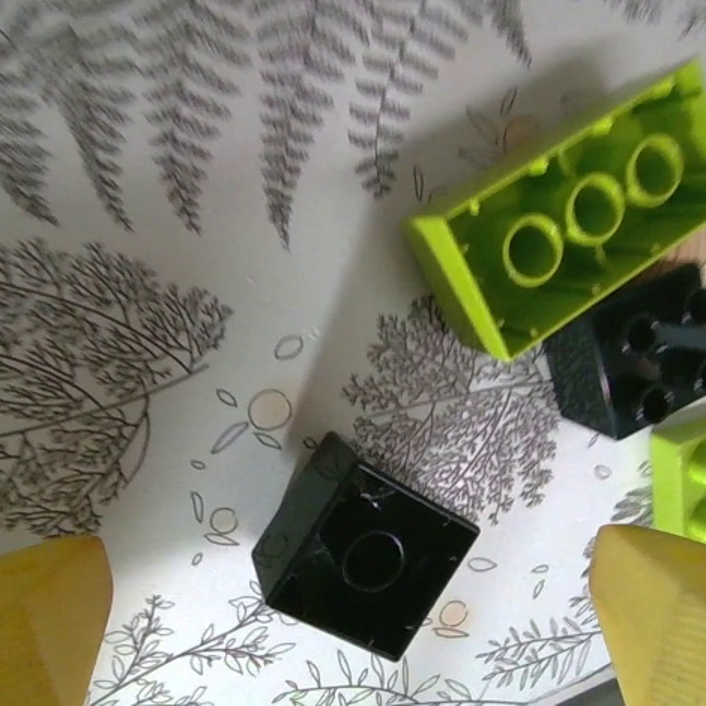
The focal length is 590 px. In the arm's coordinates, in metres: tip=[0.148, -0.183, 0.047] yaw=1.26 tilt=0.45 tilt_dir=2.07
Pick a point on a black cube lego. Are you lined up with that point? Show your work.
Black cube lego: pixel (636, 359)
Where the gripper would land: (326, 526)
Offset right in the image ≈ 0.071 m
Offset up in the image ≈ 0.026 m
Image right, in the arm's axes = (cos(yaw), sin(yaw)) = (cos(1.26), sin(1.26)) = (0.306, 0.952)
Image up, in the arm's axes = (-sin(yaw), cos(yaw)) = (-0.952, 0.306)
Move = offset right × image right + offset up × image up = 0.071 × (0.306, 0.952) + 0.026 × (-0.952, 0.306) = (-0.003, 0.076) m
Goal = tip + move = (0.148, -0.183) + (-0.003, 0.076) = (0.145, -0.107) m
Distance to move = √((-0.003)² + 0.076²) = 0.076 m
Lined up (within 0.02 m)? 0.076 ≥ 0.02, so no
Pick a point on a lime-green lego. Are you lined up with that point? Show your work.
Lime-green lego: pixel (529, 244)
Where the gripper would land: (326, 526)
Offset right in the image ≈ 0.044 m
Offset up in the image ≈ 0.051 m
Image right, in the arm's axes = (cos(yaw), sin(yaw)) = (cos(1.26), sin(1.26)) = (0.306, 0.952)
Image up, in the arm's axes = (-sin(yaw), cos(yaw)) = (-0.952, 0.306)
Move = offset right × image right + offset up × image up = 0.044 × (0.306, 0.952) + 0.051 × (-0.952, 0.306) = (-0.035, 0.057) m
Goal = tip + move = (0.148, -0.183) + (-0.035, 0.057) = (0.113, -0.126) m
Distance to move = √((-0.035)² + 0.057²) = 0.067 m
Lined up (within 0.02 m)? 0.067 ≥ 0.02, so no
